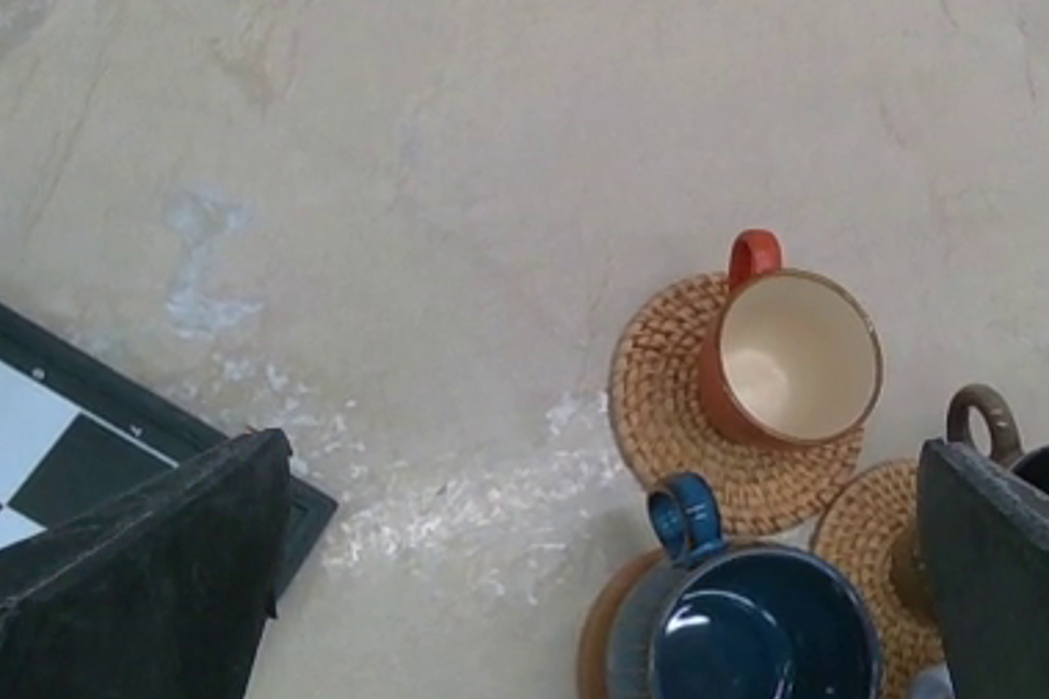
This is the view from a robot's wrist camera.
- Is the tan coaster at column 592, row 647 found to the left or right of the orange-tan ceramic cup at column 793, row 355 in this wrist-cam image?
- Left.
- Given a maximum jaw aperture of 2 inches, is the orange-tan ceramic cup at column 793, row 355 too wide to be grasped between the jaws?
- Yes.
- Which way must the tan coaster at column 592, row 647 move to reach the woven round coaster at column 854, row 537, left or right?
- Right.
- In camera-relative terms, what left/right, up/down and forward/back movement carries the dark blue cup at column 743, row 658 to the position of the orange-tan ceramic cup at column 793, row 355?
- Right by 0.7 inches, up by 4.3 inches, back by 0.2 inches.
